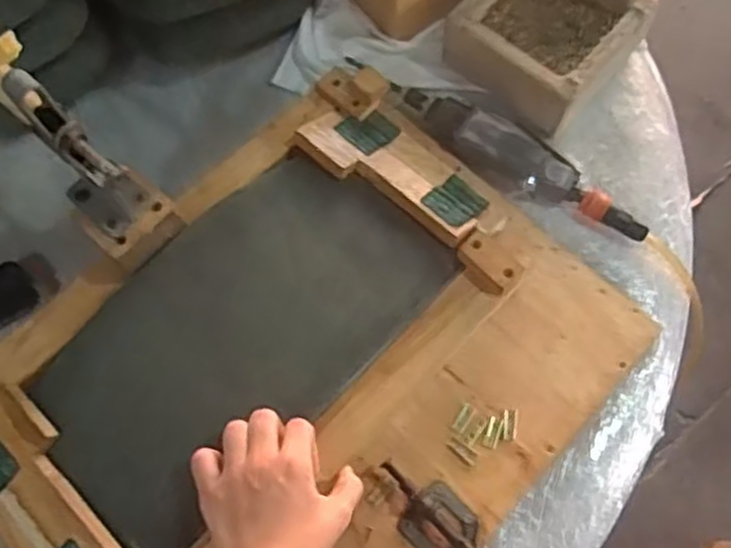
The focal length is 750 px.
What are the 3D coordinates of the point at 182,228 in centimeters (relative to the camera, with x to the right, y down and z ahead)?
(-16.3, -4.2, 68.5)

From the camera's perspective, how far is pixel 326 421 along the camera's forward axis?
0.643m

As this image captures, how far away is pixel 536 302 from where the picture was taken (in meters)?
0.724

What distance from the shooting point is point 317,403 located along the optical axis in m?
0.646

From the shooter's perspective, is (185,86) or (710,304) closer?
(185,86)

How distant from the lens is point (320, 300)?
26.49 inches

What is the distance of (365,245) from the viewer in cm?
69.0

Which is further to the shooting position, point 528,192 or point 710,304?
point 710,304

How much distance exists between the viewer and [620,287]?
741 mm

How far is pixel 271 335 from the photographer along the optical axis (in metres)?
0.663

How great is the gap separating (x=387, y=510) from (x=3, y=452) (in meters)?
0.325

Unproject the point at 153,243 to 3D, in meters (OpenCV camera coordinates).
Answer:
(-0.184, -0.027, 0.666)

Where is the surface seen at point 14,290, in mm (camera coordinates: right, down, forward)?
(-332, 14, 732)

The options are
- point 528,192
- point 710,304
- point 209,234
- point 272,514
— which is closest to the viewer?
point 272,514

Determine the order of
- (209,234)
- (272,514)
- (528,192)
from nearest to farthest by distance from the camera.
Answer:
(272,514) < (209,234) < (528,192)

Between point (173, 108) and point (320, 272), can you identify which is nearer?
point (320, 272)

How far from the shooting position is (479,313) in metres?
0.689

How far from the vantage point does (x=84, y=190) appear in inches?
25.62

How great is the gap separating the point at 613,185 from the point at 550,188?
77 mm

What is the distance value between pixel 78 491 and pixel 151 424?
0.074 meters

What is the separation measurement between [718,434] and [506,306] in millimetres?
992

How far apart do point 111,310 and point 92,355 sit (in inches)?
1.67

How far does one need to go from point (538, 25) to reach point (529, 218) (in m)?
0.221
